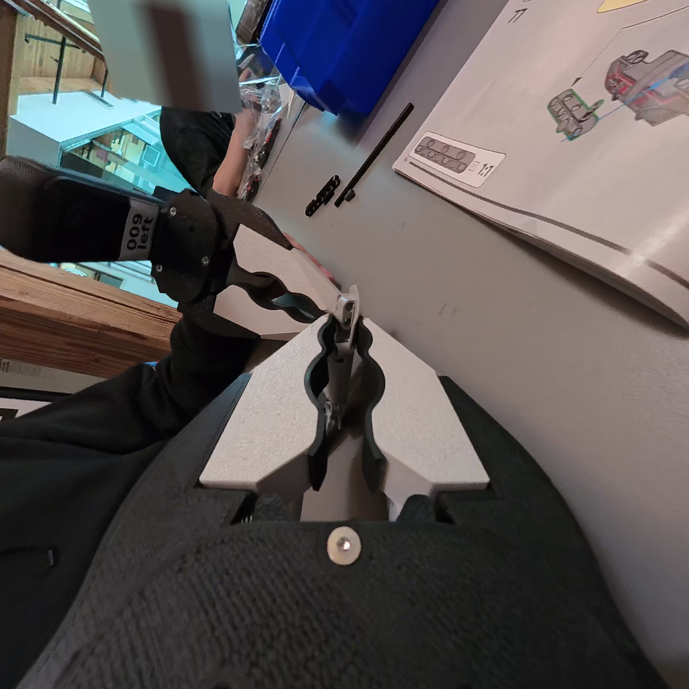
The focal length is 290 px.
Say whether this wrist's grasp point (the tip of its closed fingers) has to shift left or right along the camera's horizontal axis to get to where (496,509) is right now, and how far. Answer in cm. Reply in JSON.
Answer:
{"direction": "right", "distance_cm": 3.1}

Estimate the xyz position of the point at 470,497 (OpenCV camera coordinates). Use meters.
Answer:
(0.027, 0.032, 0.061)

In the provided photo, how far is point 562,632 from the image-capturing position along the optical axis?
0.041 meters

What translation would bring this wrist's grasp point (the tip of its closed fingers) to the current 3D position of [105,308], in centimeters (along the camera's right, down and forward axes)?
(-58.2, -7.4, 55.0)

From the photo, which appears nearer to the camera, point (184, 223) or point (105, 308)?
point (184, 223)

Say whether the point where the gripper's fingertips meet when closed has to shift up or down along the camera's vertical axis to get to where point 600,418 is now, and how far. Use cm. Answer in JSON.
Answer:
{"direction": "down", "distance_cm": 3.6}

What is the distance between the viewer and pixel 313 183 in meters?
0.351

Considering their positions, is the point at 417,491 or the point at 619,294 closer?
the point at 417,491

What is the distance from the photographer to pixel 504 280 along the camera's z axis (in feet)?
0.391

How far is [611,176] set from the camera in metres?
0.087

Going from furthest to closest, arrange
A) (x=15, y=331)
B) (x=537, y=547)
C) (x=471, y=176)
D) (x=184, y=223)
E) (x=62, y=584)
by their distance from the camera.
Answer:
(x=15, y=331)
(x=62, y=584)
(x=184, y=223)
(x=471, y=176)
(x=537, y=547)

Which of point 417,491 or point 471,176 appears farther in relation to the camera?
point 471,176

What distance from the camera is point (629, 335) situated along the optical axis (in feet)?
0.275

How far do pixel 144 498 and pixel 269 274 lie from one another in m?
0.145

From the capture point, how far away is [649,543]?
69 millimetres

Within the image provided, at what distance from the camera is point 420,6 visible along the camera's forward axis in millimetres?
242

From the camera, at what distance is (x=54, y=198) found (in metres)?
0.130

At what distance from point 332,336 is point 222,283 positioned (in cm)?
11.8

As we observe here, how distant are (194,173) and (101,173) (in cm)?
484.4

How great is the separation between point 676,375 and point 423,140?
0.187m

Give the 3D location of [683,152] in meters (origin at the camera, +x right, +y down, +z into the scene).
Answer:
(0.087, -0.049, 0.074)

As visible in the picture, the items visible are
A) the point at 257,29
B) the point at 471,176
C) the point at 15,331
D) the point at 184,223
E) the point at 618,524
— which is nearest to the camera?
the point at 618,524

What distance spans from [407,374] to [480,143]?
137 millimetres

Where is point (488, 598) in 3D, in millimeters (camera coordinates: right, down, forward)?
(22, 39, 44)

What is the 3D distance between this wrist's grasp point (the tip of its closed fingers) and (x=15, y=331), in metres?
0.842

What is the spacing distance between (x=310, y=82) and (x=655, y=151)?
0.268 m

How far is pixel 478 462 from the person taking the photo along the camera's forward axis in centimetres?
6.8
